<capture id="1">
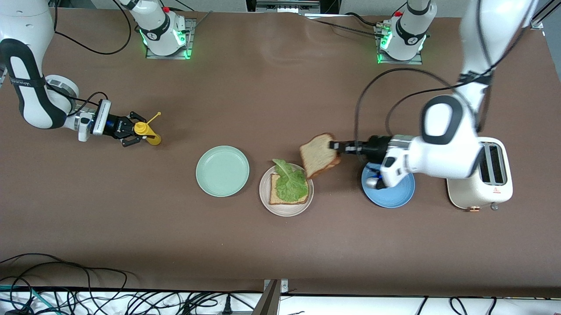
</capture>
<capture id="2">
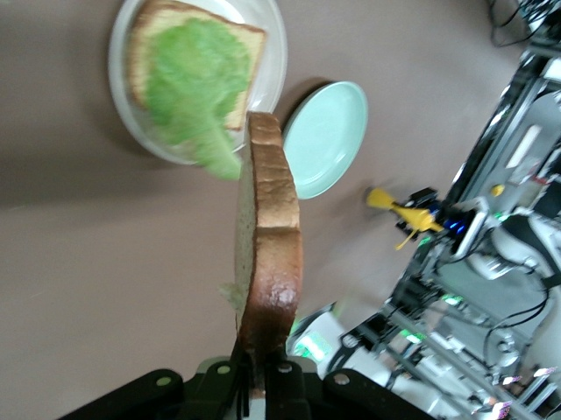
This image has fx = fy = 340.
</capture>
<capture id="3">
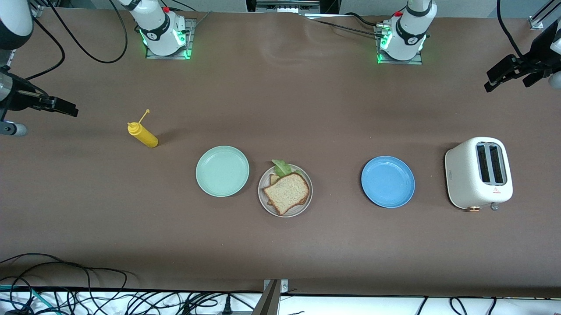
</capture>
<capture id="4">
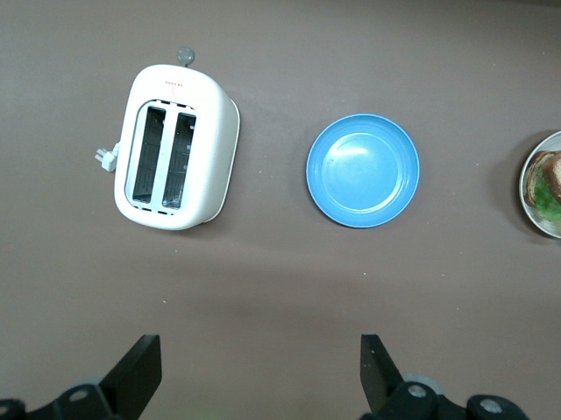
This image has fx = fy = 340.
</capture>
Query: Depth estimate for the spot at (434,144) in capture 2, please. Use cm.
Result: 99cm
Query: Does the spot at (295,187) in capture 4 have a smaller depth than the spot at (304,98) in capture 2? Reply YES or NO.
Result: NO
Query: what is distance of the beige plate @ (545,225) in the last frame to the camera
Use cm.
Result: 60cm
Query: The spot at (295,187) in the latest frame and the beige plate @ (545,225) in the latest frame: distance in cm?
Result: 45cm
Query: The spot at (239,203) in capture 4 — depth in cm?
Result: 62cm
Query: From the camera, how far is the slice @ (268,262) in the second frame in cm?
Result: 11cm
